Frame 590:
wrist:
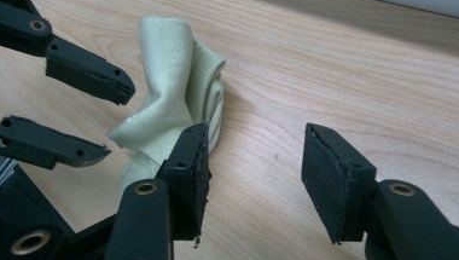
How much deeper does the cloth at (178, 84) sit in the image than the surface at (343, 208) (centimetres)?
approx. 5.8 centimeters
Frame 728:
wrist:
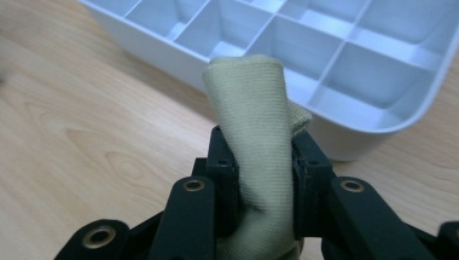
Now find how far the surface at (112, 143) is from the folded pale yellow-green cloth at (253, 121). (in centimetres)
approx. 21.7 centimeters
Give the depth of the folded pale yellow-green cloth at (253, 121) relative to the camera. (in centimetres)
approx. 7.7 centimeters
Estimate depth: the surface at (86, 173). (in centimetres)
approx. 24.8 centimeters
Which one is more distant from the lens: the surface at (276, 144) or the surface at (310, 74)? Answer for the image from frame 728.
the surface at (310, 74)
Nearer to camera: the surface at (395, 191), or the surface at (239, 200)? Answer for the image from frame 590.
the surface at (395, 191)
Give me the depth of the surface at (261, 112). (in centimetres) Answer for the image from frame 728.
approx. 7.7 centimeters
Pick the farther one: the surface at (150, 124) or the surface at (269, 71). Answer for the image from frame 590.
the surface at (269, 71)
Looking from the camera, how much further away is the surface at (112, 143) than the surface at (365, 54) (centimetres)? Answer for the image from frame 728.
approx. 6.3 centimeters
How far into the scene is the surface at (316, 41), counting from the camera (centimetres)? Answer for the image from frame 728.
approx. 21.4 centimeters
